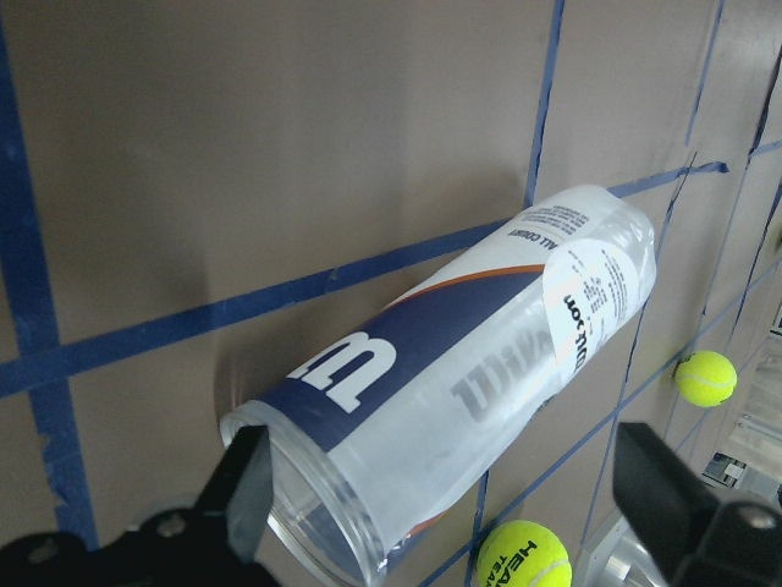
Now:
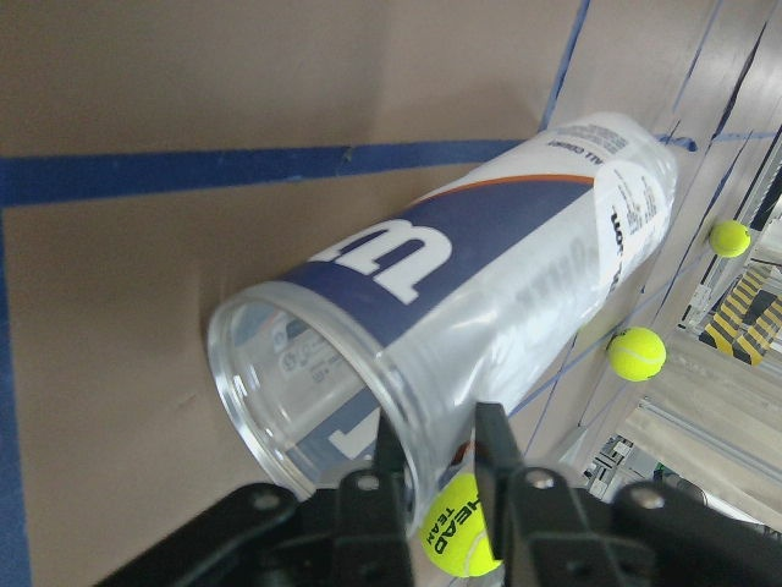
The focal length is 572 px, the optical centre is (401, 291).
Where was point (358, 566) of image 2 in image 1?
on the gripper
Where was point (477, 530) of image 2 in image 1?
[530, 575]
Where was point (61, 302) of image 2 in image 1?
[116, 432]
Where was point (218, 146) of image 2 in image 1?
[219, 297]
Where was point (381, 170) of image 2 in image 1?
[368, 278]
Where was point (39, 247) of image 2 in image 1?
[96, 397]
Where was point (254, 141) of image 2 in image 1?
[249, 286]
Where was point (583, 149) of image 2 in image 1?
[539, 236]
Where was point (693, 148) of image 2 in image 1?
[725, 169]
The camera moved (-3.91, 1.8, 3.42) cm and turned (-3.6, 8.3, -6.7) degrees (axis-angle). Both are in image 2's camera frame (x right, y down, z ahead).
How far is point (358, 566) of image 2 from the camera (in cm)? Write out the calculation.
Match in image 1: it moves with the camera, so can't triangulate
Estimated depth ≈ 8.0 cm
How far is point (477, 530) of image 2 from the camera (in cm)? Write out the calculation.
Match in image 1: (530, 575)
Lens distortion: small
Without the rotation = (530, 575) rotated by (3.6, -8.3, 6.7) degrees = (413, 535)
Disparity in x = 413 - 477 = -64 px
Pixels from centre = 413 - 401 = 12 px
Depth = (focal length × move right - pixels from centre × move ahead) / disparity = (572 × (-3.91) - 12 × 3.42) / (-64) = (-2236.52 - 41.04) / (-64) = -2277.56 / (-64) = 35.6 cm
